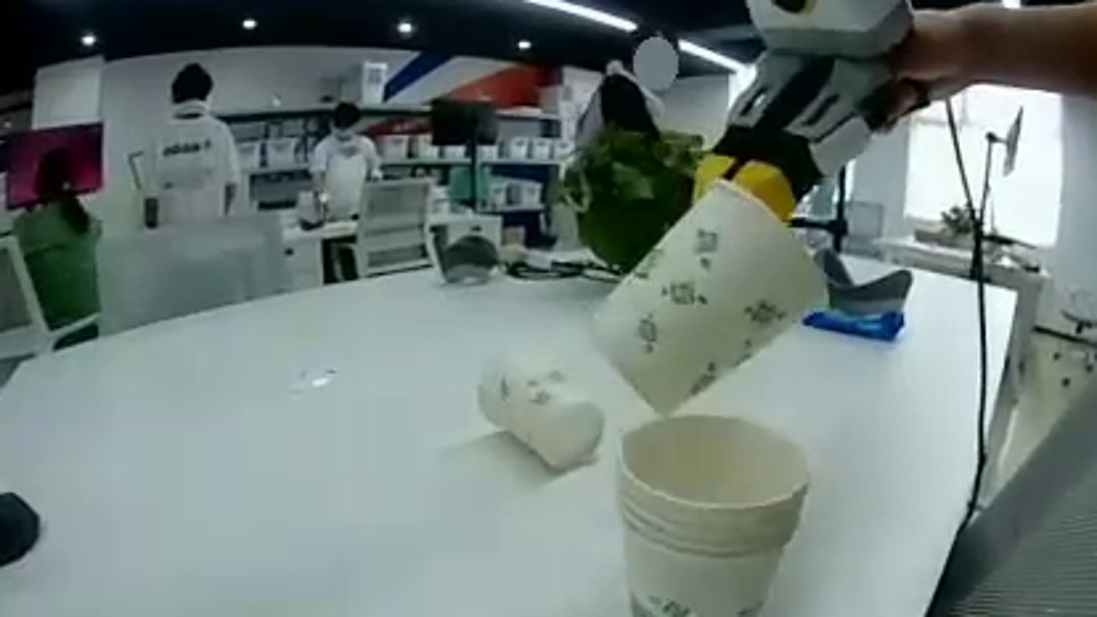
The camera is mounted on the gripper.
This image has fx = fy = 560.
The length of the cup located at [724, 282] is about 9.2 centimeters.
The span of the cup located at [724, 282] from edge to edge is 6.1 centimeters.
Of the green plant located at [626, 189] and the cup located at [724, 282], the more remote from the camera is the green plant.
